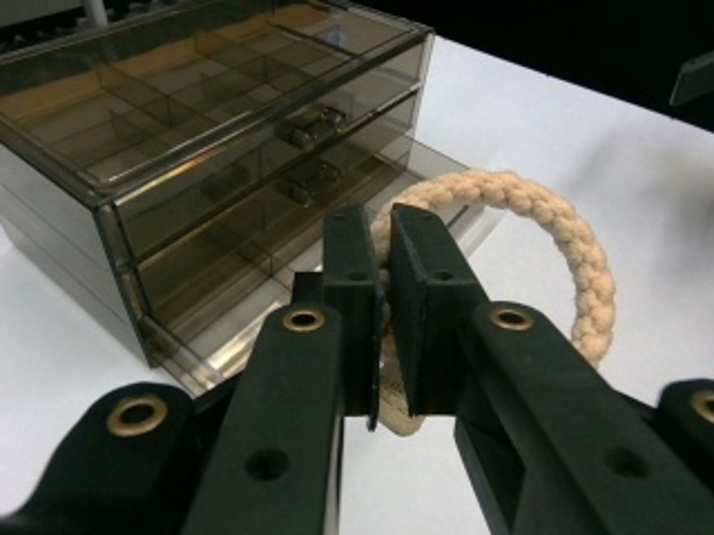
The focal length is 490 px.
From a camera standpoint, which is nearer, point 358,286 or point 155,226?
point 358,286

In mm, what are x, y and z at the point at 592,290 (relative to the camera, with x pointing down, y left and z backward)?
(5, -48, -101)

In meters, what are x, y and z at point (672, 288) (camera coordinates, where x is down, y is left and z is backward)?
(0.013, -0.200, -0.311)

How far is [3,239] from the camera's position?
0.933ft

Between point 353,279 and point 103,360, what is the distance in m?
0.207

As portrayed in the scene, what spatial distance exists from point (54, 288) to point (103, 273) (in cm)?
9.8

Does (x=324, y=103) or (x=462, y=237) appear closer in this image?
(x=324, y=103)

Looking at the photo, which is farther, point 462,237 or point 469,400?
point 462,237

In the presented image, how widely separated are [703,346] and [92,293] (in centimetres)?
32.9

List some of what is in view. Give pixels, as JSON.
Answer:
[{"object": "ring", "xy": [543, 237]}]

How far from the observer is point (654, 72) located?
597 mm

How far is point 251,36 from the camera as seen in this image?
32.9 centimetres

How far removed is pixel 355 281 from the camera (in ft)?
0.253

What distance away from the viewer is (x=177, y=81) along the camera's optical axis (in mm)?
297

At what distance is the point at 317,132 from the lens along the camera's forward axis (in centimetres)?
24.9

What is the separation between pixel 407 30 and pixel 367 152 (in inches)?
3.04

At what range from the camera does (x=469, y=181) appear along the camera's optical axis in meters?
0.103

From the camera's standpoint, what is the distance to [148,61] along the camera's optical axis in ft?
0.918
